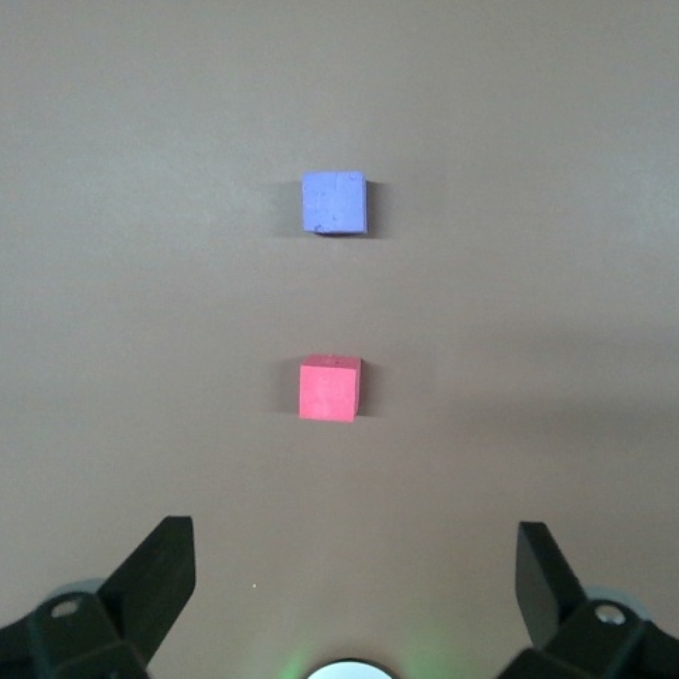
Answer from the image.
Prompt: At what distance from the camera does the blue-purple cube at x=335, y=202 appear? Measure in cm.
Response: 55.6 centimeters

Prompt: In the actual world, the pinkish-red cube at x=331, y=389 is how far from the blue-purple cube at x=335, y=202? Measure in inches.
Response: 7.7 inches

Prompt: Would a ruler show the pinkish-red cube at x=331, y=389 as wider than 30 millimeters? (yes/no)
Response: Yes

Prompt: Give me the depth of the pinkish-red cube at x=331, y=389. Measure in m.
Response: 0.589 meters

